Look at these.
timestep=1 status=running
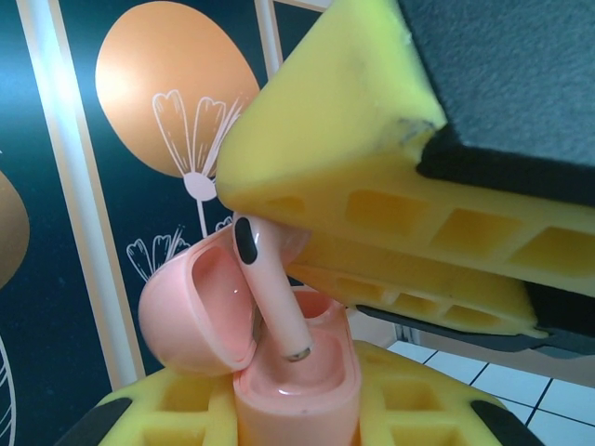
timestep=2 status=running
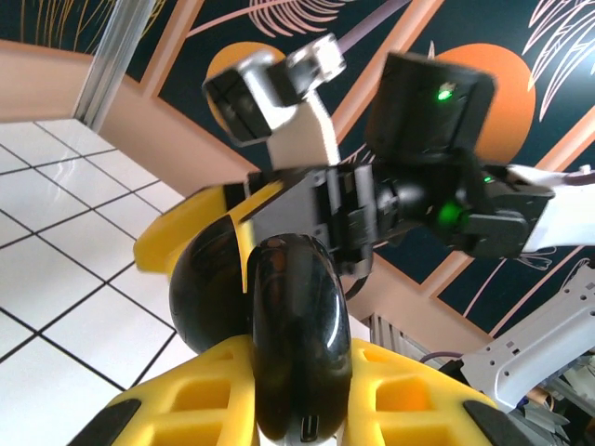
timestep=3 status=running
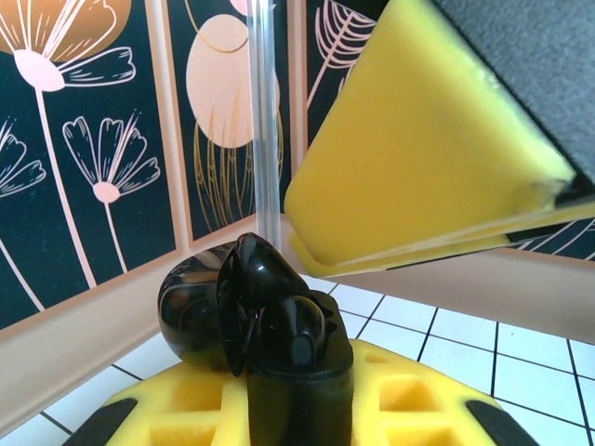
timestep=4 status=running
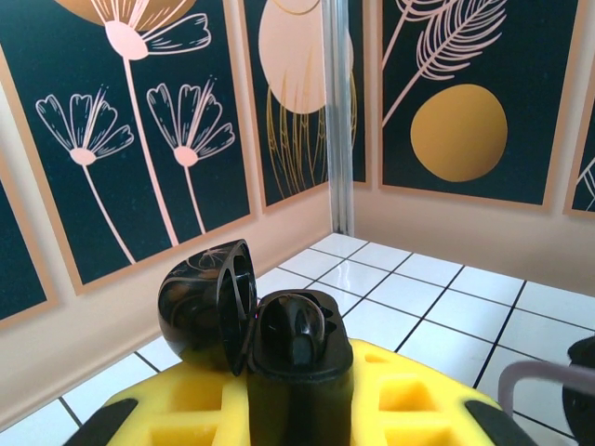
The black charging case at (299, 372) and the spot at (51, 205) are 0.49 m apart.
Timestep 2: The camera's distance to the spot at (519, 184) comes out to 0.28 m.
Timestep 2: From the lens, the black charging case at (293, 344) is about 0.06 m away.
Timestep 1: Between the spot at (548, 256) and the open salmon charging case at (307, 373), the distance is 0.04 m.
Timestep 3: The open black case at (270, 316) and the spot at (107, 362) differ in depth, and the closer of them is the open black case at (270, 316).
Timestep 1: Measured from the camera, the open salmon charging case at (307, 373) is 0.06 m away.
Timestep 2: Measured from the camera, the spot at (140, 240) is 0.19 m away.
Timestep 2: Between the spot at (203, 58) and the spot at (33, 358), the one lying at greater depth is the spot at (203, 58).
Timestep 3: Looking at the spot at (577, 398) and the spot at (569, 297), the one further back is the spot at (569, 297).
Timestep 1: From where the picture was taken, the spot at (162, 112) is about 0.52 m away.
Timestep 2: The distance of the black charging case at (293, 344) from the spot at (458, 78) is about 0.20 m.
